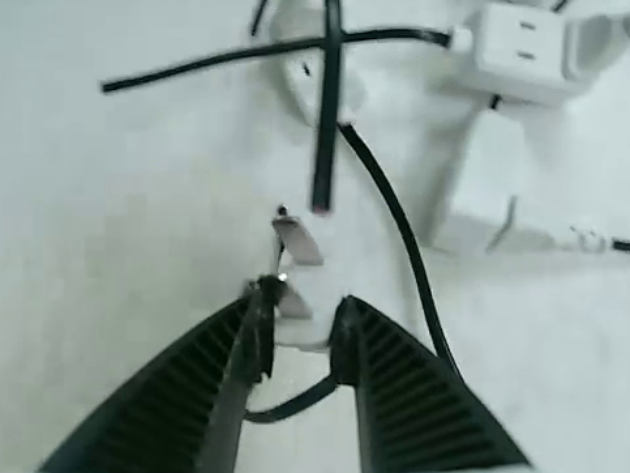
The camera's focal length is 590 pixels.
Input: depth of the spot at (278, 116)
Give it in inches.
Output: 10.4 inches, roughly.
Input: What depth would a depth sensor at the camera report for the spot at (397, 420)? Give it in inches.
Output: Roughly 3.7 inches.
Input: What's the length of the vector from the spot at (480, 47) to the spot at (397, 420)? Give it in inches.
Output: Just about 6.5 inches.
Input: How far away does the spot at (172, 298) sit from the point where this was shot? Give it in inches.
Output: Roughly 9.8 inches from the viewpoint.
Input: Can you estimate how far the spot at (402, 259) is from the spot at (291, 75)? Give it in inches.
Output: Just about 3.6 inches.
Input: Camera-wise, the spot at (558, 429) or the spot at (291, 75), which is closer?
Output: The spot at (558, 429) is closest.
